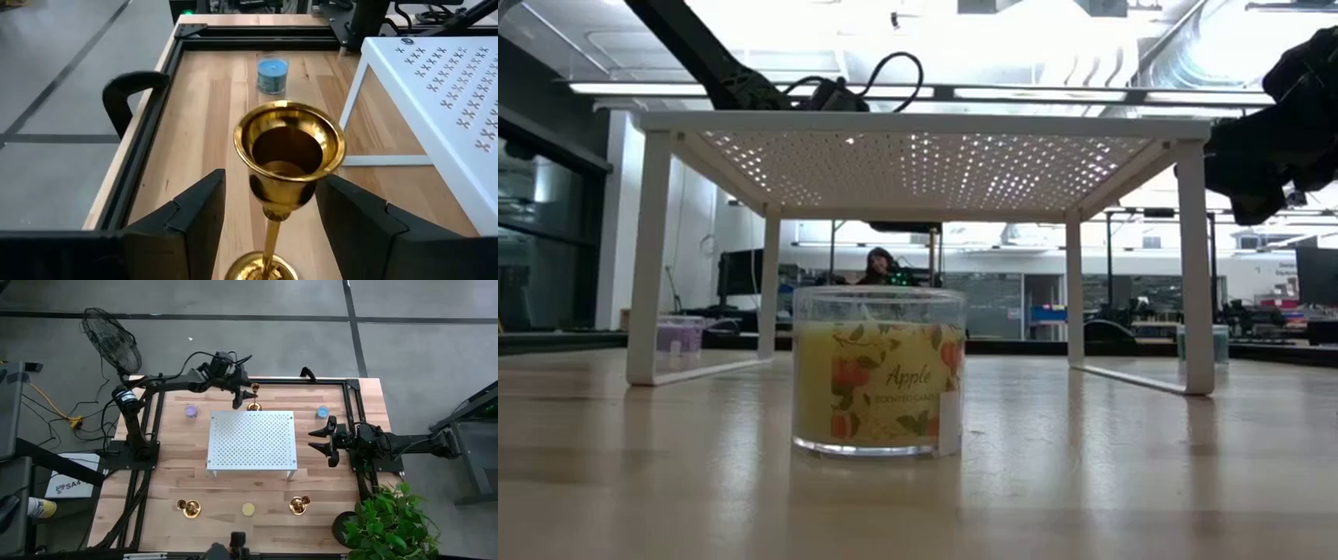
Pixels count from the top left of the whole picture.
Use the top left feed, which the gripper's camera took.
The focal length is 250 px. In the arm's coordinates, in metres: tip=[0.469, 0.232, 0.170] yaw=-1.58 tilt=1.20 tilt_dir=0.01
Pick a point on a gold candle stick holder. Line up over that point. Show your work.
Gold candle stick holder: pixel (289, 157)
Where the gripper would land: (274, 186)
Offset right in the picture ≈ 0.006 m
Offset up in the picture ≈ -0.002 m
Picture right, in the arm's axes = (cos(yaw), sin(yaw)) = (cos(-1.58), sin(-1.58)) = (-0.009, -1.000)
Picture up, in the arm's axes = (-sin(yaw), cos(yaw)) = (1.000, -0.009)
Move = offset right × picture right + offset up × picture up = 0.006 × (-0.009, -1.000) + (-0.002) × (1.000, -0.009) = (-0.002, -0.006) m
Target = tip + move = (0.469, 0.232) + (-0.002, -0.006) = (0.467, 0.226) m
Distance to move = √((-0.002)² + (-0.006)²) = 0.006 m
Lined up before moving (within 0.02 m)? 0.006 < 0.02, so yes
